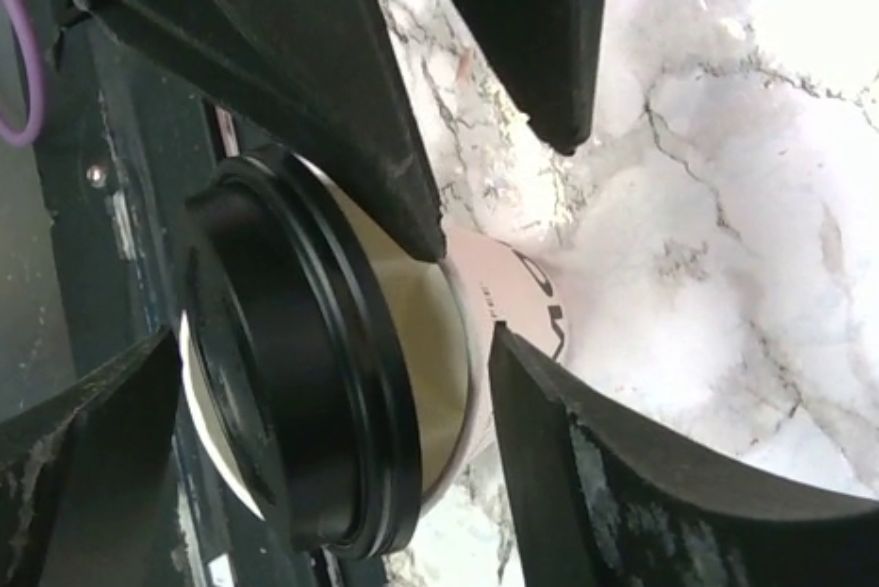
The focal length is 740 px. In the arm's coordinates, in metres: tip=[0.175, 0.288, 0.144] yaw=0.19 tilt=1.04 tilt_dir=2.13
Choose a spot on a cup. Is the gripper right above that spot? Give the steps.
Cup: at (334, 352)
Going straight down, the gripper lands at: (333, 351)
Offset right in the picture ≈ 0.014 m
Offset up in the picture ≈ 0.001 m
Picture right, in the arm's axes = (cos(yaw), sin(yaw)) = (cos(0.19), sin(0.19)) = (0.982, 0.189)
Picture up, in the arm's axes = (-sin(yaw), cos(yaw)) = (-0.189, 0.982)
Move = offset right × picture right + offset up × picture up = 0.014 × (0.982, 0.189) + 0.001 × (-0.189, 0.982) = (0.014, 0.004) m
Target = tip + move = (0.175, 0.288) + (0.014, 0.004) = (0.189, 0.292) m
Length of the move = √(0.014² + 0.004²) = 0.015 m
Lined up (within 0.02 m)? 0.015 < 0.02, so yes
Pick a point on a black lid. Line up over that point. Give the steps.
Black lid: at (293, 333)
Going straight down, the gripper lands at: (333, 351)
Offset right in the picture ≈ 0.008 m (measured in the arm's xy plane; from this camera angle, the point appears left of the landing spot)
Offset up in the picture ≈ 0.006 m
Picture right, in the arm's axes = (cos(yaw), sin(yaw)) = (cos(0.19), sin(0.19)) = (0.982, 0.189)
Picture up, in the arm's axes = (-sin(yaw), cos(yaw)) = (-0.189, 0.982)
Move = offset right × picture right + offset up × picture up = 0.008 × (0.982, 0.189) + 0.006 × (-0.189, 0.982) = (0.007, 0.007) m
Target = tip + move = (0.175, 0.288) + (0.007, 0.007) = (0.182, 0.295) m
Length of the move = √(0.007² + 0.007²) = 0.010 m
Lined up before the move (within 0.02 m)? 0.010 < 0.02, so yes
